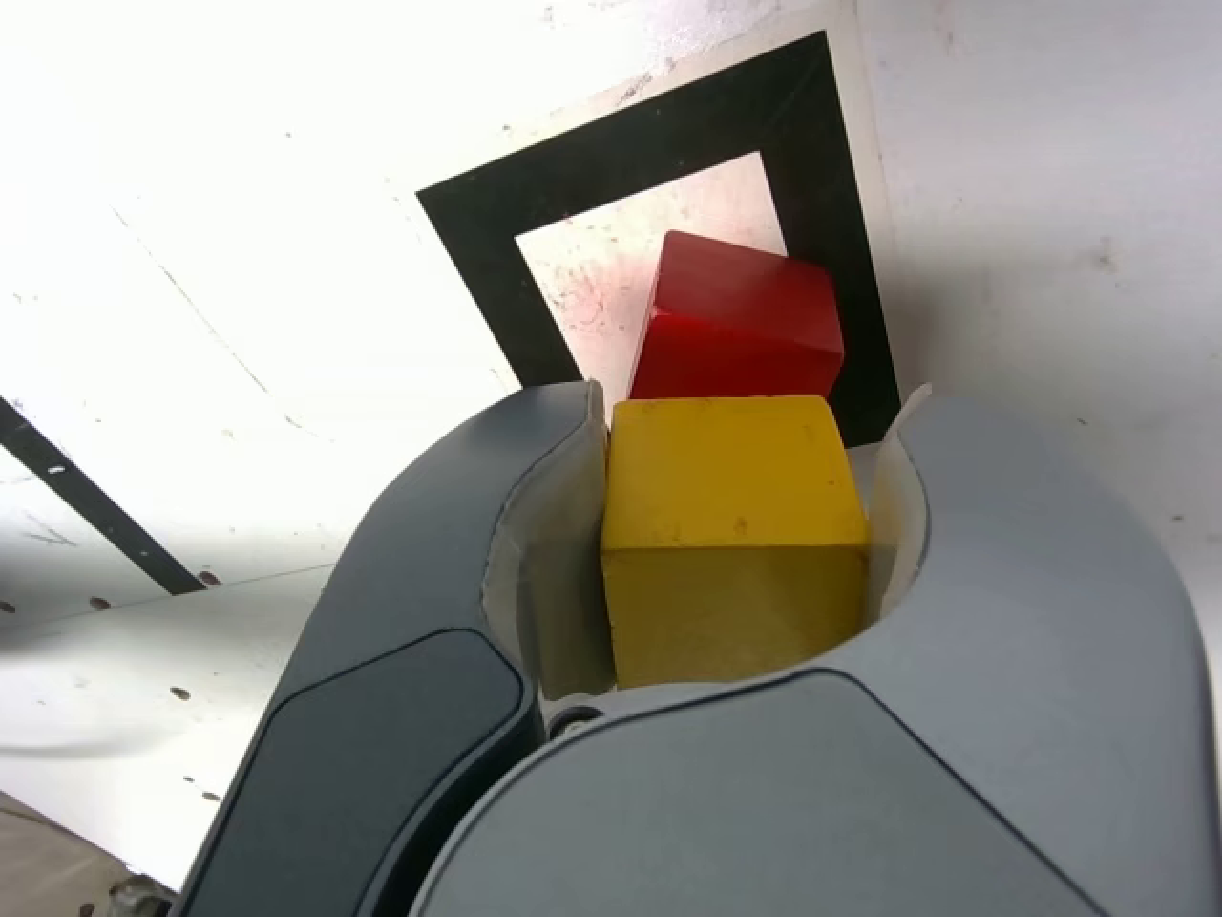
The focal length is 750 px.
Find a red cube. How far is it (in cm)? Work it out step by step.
Position in the image: (739, 323)
Edge pixels: (648, 313), (842, 358)
Apparent span = sqrt((842 - 648)^2 + (358 - 313)^2) = 199 px
Actual span ≈ 4.0 cm
Distance from the camera = focal length * actual span / apparent span = 750 * 4.0 / 199 = 15.1 cm
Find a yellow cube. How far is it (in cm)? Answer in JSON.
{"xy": [736, 539], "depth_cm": 10.7}
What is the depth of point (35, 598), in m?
0.320
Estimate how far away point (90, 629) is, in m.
0.330
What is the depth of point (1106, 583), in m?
0.067
